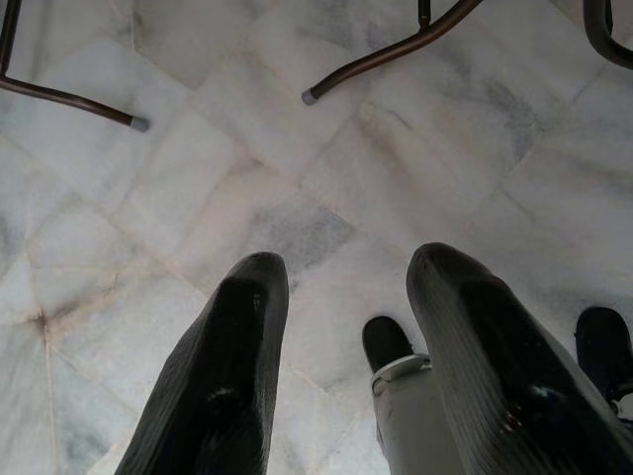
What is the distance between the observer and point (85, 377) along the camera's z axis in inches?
28.34

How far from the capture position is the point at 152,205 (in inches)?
30.04

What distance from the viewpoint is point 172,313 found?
71.8 centimetres

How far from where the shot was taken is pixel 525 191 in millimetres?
681

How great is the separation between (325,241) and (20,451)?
661 mm

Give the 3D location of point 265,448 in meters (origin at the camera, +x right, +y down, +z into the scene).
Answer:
(-0.009, 0.039, 0.073)

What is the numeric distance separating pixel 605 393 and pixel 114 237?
2.804 ft

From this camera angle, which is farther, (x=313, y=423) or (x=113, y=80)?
(x=113, y=80)

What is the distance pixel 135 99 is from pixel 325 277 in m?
0.54

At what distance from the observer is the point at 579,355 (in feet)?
2.04

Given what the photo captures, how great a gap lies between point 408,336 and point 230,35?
0.69 metres

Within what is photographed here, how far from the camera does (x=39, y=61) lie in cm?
87.0

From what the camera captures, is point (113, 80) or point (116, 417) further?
point (113, 80)

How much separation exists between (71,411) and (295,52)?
785 millimetres

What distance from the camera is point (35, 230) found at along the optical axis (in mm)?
791

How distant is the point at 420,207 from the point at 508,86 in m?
0.28

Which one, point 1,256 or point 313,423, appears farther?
point 1,256

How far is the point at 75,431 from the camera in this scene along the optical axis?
705mm

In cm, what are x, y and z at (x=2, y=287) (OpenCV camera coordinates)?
(-61.4, 9.9, 77.6)

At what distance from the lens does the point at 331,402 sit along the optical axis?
658 millimetres

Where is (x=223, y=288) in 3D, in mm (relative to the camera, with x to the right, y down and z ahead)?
(-19, 10, 79)
